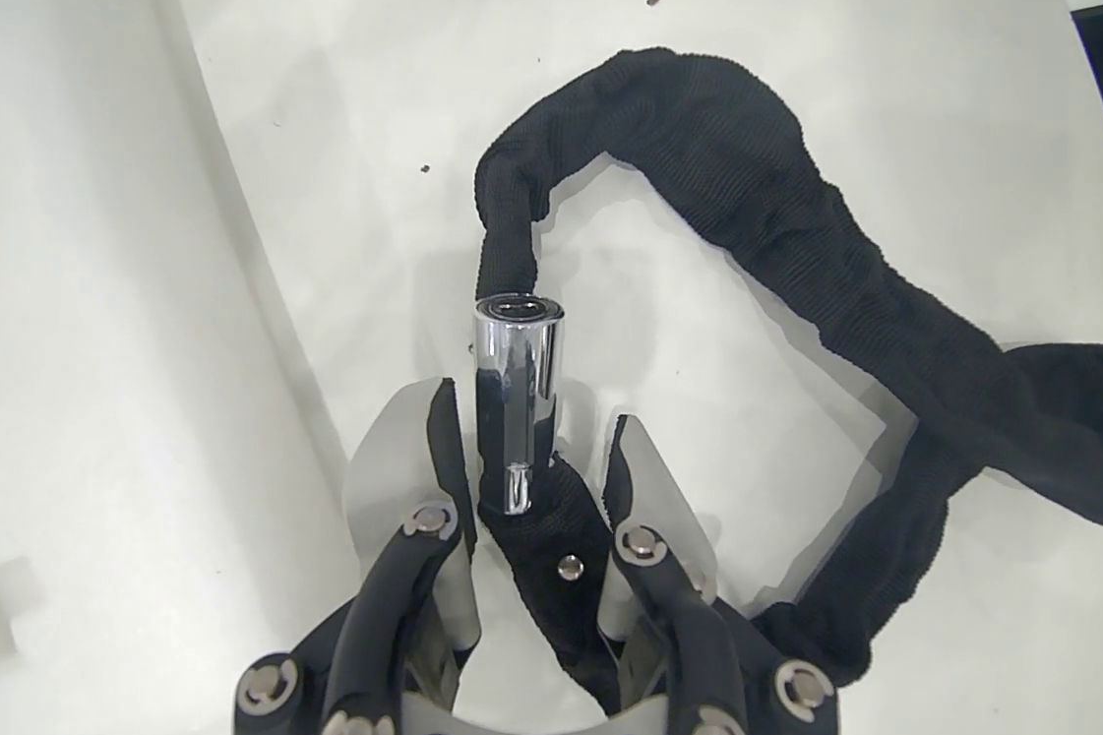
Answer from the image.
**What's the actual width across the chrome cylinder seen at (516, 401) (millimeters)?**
17 millimeters

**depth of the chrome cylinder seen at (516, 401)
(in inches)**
3.9 inches

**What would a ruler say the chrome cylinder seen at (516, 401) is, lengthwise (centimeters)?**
5.1 centimeters

